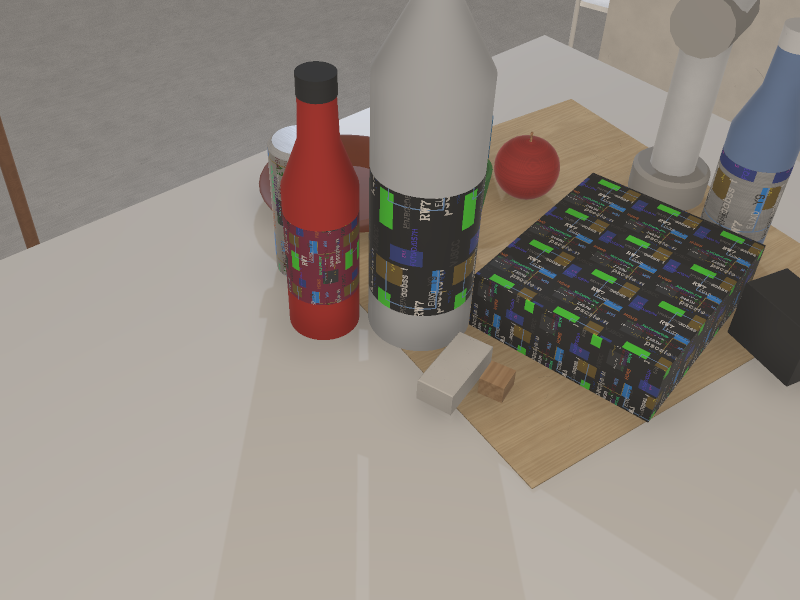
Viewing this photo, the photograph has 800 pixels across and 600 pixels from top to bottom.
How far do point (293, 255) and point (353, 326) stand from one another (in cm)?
9.4

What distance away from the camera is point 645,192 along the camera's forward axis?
2.888ft

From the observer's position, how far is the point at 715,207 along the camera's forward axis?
2.562 feet

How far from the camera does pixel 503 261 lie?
726mm

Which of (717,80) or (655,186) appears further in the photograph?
(655,186)

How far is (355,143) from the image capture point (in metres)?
0.934

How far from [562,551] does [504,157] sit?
412 millimetres

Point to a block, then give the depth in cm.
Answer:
(496,381), 68.2 cm

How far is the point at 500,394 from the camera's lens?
682mm

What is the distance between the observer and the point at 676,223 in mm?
773

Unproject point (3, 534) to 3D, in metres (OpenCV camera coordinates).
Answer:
(-0.267, 0.158, 0.589)

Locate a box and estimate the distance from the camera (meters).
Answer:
[454, 373], 0.679 meters

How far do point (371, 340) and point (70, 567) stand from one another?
28.9 cm

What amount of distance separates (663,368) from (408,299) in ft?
0.654

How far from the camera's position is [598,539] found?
1.970ft

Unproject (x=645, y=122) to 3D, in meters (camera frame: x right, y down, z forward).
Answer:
(0.286, -0.207, 1.018)

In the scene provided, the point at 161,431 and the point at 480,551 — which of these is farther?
the point at 161,431

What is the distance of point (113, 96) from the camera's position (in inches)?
99.22

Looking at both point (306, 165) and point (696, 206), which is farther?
point (696, 206)
